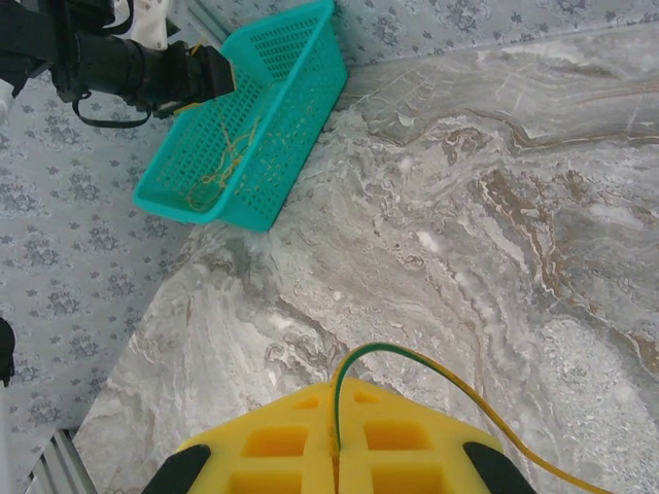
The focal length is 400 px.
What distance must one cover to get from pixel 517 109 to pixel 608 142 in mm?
98

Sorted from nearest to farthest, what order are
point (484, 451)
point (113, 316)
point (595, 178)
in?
point (484, 451)
point (595, 178)
point (113, 316)

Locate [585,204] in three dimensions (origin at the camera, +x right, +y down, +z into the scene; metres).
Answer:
(0.211, -0.036, 0.331)

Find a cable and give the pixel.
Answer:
[335, 403]

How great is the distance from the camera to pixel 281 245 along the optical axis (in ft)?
1.750

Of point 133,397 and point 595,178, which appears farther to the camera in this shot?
point 133,397

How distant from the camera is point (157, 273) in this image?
729 millimetres

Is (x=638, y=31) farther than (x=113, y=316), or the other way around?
(x=113, y=316)

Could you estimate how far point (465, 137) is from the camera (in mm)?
435

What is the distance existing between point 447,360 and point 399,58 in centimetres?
45.1

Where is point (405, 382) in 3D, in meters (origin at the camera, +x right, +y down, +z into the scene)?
(0.065, 0.119, 0.354)

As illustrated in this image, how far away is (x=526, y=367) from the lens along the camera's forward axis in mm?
304

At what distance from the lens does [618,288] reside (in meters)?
0.292

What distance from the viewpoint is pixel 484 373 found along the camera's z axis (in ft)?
1.049

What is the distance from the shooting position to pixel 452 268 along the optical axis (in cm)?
37.6

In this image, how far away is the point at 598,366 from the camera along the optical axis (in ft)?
0.912

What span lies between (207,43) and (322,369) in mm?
613

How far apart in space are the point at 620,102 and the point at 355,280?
0.966 feet
